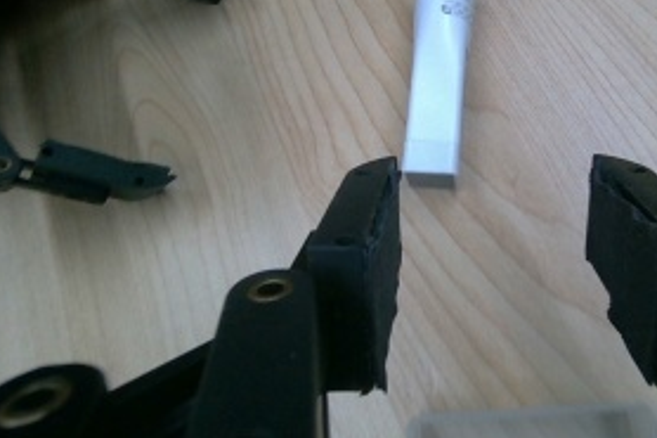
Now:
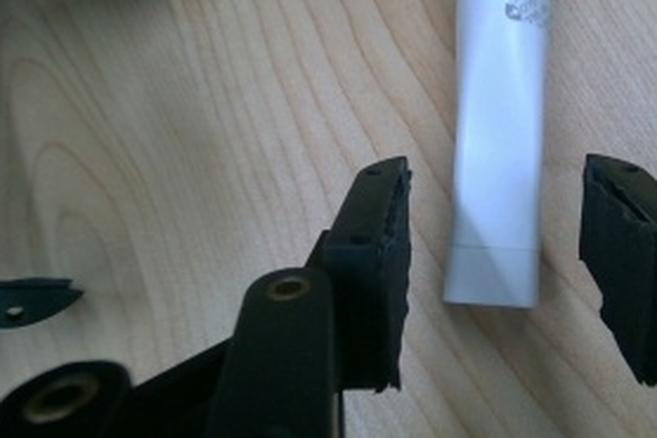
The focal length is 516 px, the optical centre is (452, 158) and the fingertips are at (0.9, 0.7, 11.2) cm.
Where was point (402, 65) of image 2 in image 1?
[381, 50]
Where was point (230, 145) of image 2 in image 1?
[265, 99]
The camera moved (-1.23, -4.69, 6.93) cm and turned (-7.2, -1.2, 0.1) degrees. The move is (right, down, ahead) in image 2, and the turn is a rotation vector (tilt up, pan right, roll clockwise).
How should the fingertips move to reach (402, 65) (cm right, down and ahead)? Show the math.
Match in image 1: (381, 50)
Lens distortion: small
Corrected for the turn = (381, 50) rotated by (7.2, 1.2, -0.1) degrees = (389, -19)
Parallax in y = -19 - 65 = -84 px
Pixels from centre = -19 - 158 = -177 px
Depth = (focal length * move down - pixels from centre * move ahead) / parallax = (516 * (-4.69) - (-177) * 6.93) / (-84) = (-2420.04 - (-1226.61)) / (-84) = -1193.43 / (-84) = 14.2 cm
Right of the camera = (x - centre x) * depth / focal length = (402 - 452) * 14.2 / 516 = -1.4 cm
Down from the camera = (y - centre y) * depth / focal length = (65 - 158) * 14.2 / 516 = -2.6 cm
Offset = (right, down, depth) - fingertips = (-1.4, -2.6, 14.2) - (0.9, 0.7, 11.2) = (-2.3, -3.3, 3.0) cm
Between the fingers? no
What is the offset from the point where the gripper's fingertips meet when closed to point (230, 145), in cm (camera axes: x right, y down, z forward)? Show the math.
Match in image 1: (265, 99)
Lens distortion: small
Corrected for the turn = (265, 99) rotated by (7.2, 1.2, -0.1) degrees = (273, 33)
Parallax in y = 33 - 145 = -112 px
Pixels from centre = 33 - 158 = -125 px
Depth = (focal length * move down - pixels from centre * move ahead) / parallax = (516 * (-4.69) - (-125) * 6.93) / (-112) = (-2420.04 - (-866.25)) / (-112) = -1553.79 / (-112) = 13.9 cm
Right of the camera = (x - centre x) * depth / focal length = (230 - 452) * 13.9 / 516 = -6.0 cm
Down from the camera = (y - centre y) * depth / focal length = (145 - 158) * 13.9 / 516 = -0.4 cm
Offset = (right, down, depth) - fingertips = (-6.0, -0.4, 13.9) - (0.9, 0.7, 11.2) = (-6.9, -1.1, 2.7) cm
Between the fingers? no
